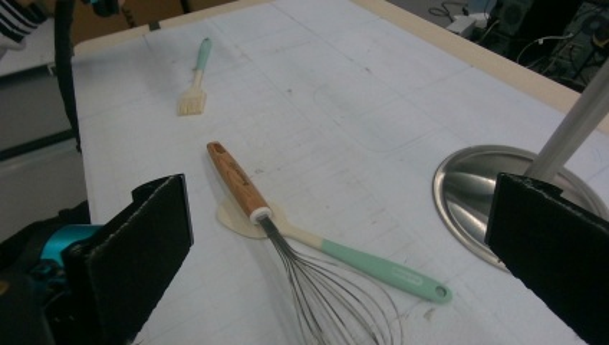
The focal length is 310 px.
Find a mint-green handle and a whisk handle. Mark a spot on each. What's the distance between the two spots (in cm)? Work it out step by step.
Mint-green handle: pixel (389, 272), depth ≈ 24.1 cm
Whisk handle: pixel (250, 200), depth ≈ 27.2 cm
Difference across the image ≈ 12.5 cm
Depth difference = 27.2 − 24.1 = 3.1 cm
Total distance = √(difference across the image² + depth difference²) = √(12.5² + 3.1²) = 12.9 cm
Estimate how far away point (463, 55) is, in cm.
46.2
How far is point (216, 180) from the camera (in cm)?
32.2
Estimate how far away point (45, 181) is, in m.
1.18
